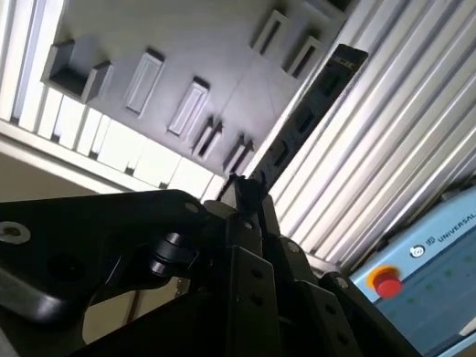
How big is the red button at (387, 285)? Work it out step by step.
Actual span ≈ 3.1 cm
Opposite edges: (381, 272), (393, 296)
Span in pixels = √((393 − 381)² + (296 − 272)²) = 27 px
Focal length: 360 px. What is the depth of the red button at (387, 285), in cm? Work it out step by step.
Depth = focal length × actual span / span in pixels = 360 × 3.1 / 27 = 41.3 cm
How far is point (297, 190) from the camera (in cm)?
40.5
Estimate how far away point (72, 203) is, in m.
0.086
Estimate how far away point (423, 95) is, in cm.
35.2
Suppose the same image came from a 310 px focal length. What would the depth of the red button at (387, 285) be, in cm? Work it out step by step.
Depth = focal length × actual span / span in pixels = 310 × 3.1 / 27 = 35.6 cm
